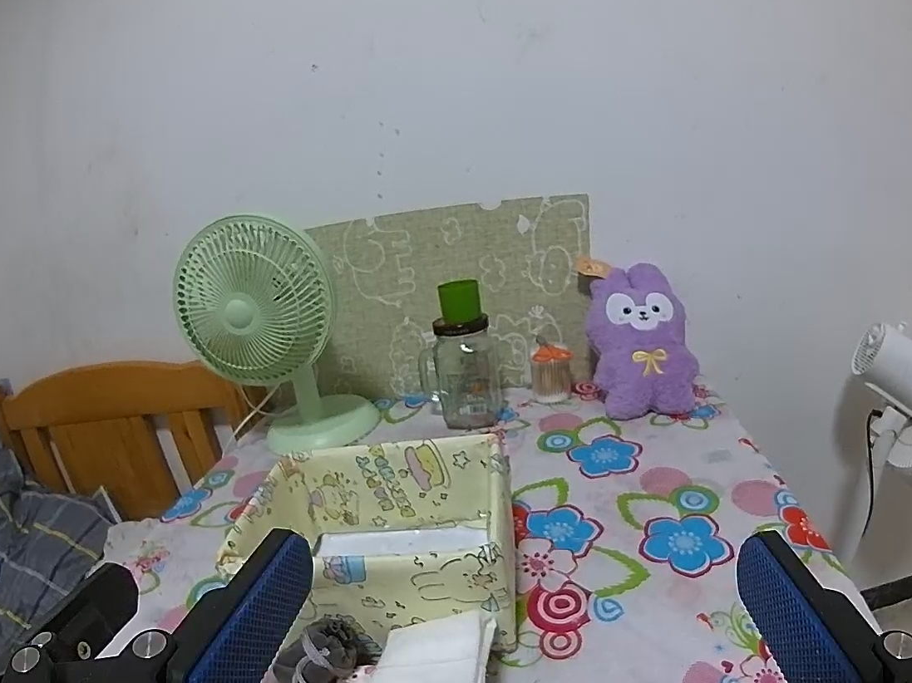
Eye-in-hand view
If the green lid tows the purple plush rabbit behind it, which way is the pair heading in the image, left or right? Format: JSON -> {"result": "left"}
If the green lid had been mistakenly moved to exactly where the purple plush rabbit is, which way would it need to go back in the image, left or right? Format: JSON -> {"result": "left"}
